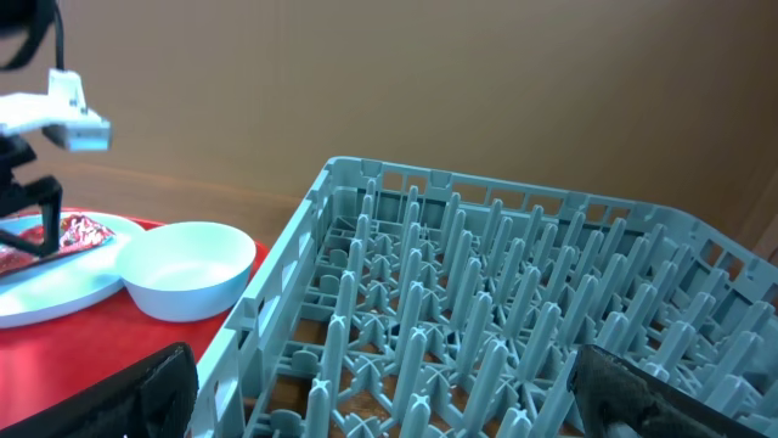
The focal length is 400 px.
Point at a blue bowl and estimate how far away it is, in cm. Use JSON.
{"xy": [189, 268], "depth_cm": 40.6}
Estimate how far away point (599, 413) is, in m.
0.084
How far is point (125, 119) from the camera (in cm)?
61.3
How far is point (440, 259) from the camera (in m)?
0.499
